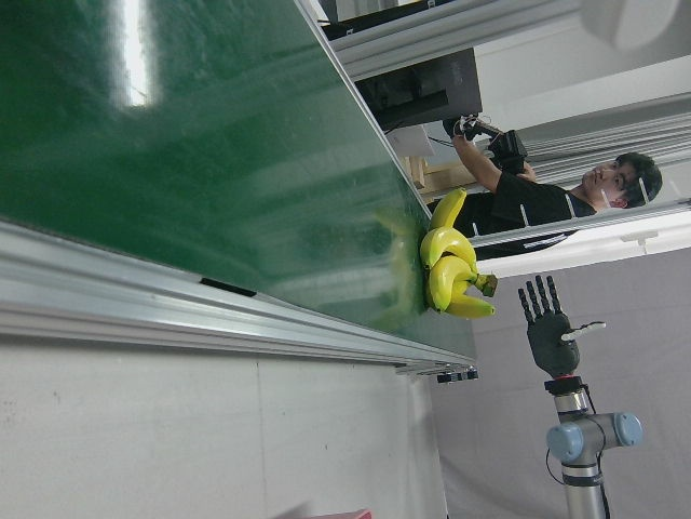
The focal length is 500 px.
Compare the depth of the spot at (260, 400) and the spot at (513, 378). Which is farther?
Answer: The spot at (513, 378).
Taking the spot at (225, 169) as the closer one, how much farther is the spot at (379, 458)?
Answer: 800 mm.
Please tell me the depth of the spot at (448, 100) as seen from the camera.
Answer: 1329 mm.
Say the depth of the spot at (605, 444).
Answer: 1098 mm.
Please tell me the depth of the spot at (261, 121) as seen from the camera.
Answer: 293 mm.
